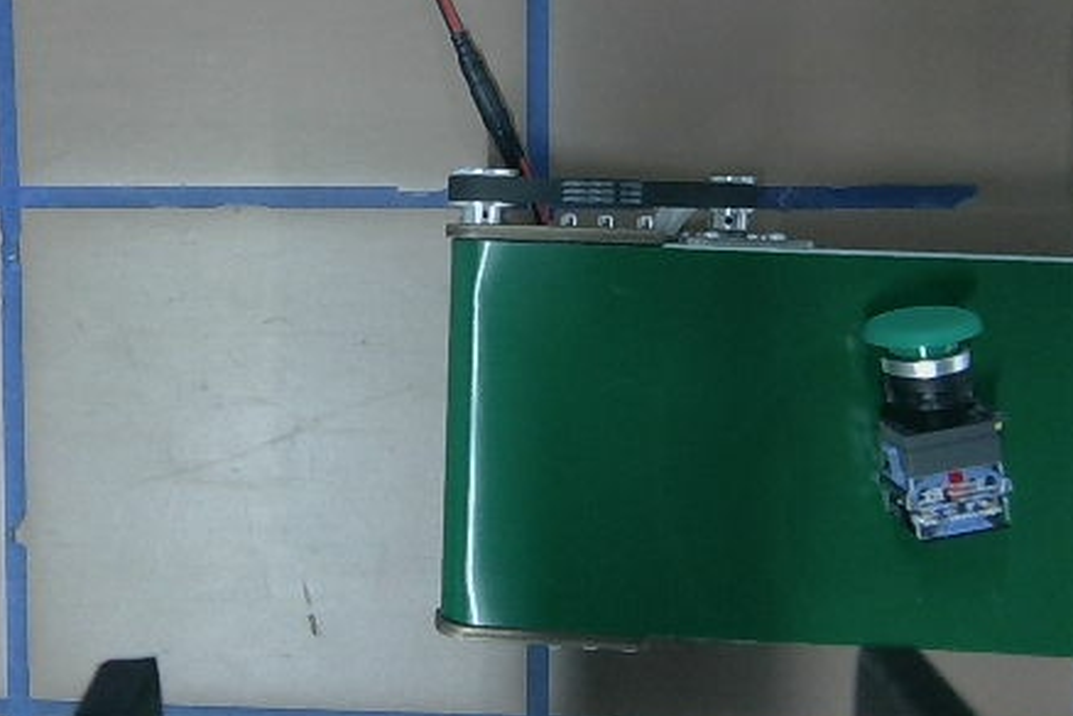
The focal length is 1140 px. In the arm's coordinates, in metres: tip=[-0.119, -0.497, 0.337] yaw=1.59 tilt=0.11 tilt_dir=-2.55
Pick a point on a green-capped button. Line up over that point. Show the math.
Green-capped button: pixel (919, 332)
Going straight down, the gripper lands at: (494, 404)
Gap right in the image ≈ 0.155 m
Gap up in the image ≈ 0.025 m
Image right, in the arm's axes = (cos(yaw), sin(yaw)) = (cos(1.59), sin(1.59)) = (-0.019, 1.000)
Image up, in the arm's axes = (-sin(yaw), cos(yaw)) = (-1.000, -0.019)
Move = gap right × image right + gap up × image up = 0.155 × (-0.019, 1.000) + 0.025 × (-1.000, -0.019) = (-0.028, 0.155) m
Target = tip + move = (-0.119, -0.497) + (-0.028, 0.155) = (-0.147, -0.342) m
Distance to move = √((-0.028)² + 0.155²) = 0.158 m
Lined up before the move (within 0.02 m)? 0.158 ≥ 0.02, so no
